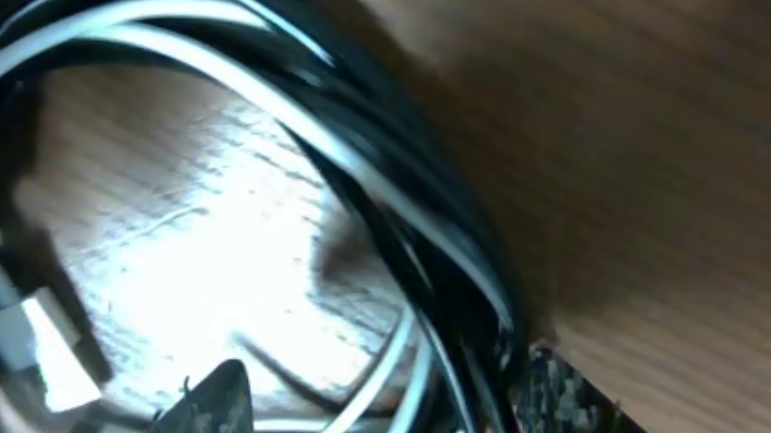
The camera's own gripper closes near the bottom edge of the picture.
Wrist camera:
Right now, the wood grain near (x=679, y=37) is 3.1 inches from the gripper tips.
